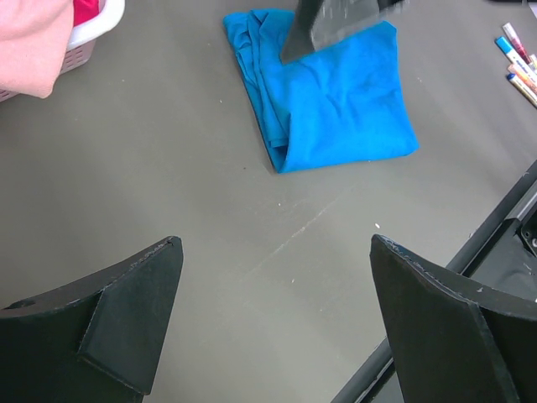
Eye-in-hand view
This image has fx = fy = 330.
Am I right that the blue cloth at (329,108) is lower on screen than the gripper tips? no
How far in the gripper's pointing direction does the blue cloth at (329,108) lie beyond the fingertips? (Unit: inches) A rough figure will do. ~11 in
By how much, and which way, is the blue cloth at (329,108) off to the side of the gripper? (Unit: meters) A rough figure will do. 0.07 m right
